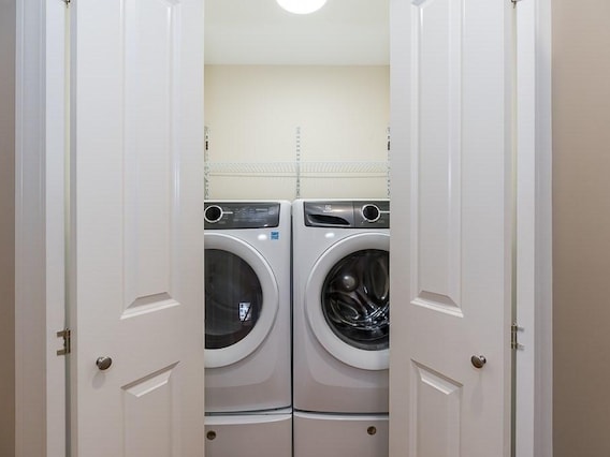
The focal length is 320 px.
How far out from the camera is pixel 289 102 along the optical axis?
2114 millimetres

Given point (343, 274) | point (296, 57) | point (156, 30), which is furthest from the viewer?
point (296, 57)

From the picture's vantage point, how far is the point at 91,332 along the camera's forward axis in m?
0.78

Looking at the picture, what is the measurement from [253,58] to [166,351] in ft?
5.97

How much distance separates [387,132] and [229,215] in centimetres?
125

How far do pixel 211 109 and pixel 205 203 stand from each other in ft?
3.06

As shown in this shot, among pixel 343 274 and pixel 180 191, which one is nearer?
pixel 180 191

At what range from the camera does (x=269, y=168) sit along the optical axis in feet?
6.93

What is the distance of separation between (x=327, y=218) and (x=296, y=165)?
0.75 metres

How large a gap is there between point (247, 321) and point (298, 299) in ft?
0.86

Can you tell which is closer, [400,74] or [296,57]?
[400,74]

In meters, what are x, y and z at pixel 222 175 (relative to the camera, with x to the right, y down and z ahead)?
(-0.54, -0.35, 2.12)

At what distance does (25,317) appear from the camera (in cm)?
76

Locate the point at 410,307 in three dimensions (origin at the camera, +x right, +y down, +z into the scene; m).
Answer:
(0.34, 0.26, 1.04)

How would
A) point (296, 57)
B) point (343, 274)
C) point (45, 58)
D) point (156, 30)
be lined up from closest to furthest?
point (45, 58), point (156, 30), point (343, 274), point (296, 57)

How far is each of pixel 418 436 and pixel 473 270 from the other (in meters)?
0.61

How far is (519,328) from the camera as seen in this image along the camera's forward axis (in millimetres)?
786

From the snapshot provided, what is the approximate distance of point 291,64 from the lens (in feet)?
6.95

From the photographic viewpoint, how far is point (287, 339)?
1440 mm

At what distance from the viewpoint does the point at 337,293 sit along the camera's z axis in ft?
5.03

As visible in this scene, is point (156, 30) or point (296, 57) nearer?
point (156, 30)

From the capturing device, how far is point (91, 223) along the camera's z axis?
2.55 feet

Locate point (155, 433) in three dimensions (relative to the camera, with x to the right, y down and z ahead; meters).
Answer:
(-0.44, 0.61, 0.95)
